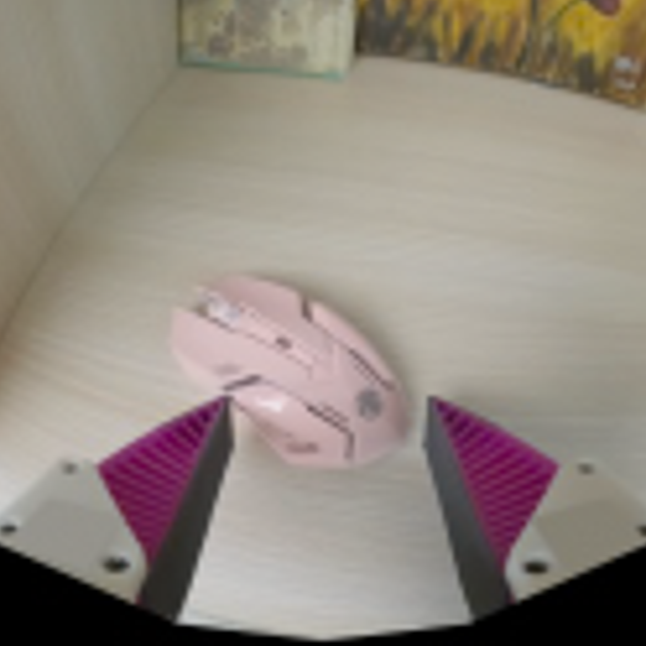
How far does pixel (612, 106) lie from the point of view of this shot? Use millimeters. A rough figure will do. Digits only.
366
For pixel (471, 44) and pixel (403, 612), whose distance to the camera is larger?
pixel (471, 44)
How far off is pixel (127, 586) from whoever took this picture? Use millimeters. A rough figure will do. Digits only.
68
Tell me whether pixel (101, 523) is closer to the camera than pixel (351, 586).
Yep
What's the distance to pixel (174, 356) from the camera position? Use millimeters. A rough figure will do. Digits only.
233
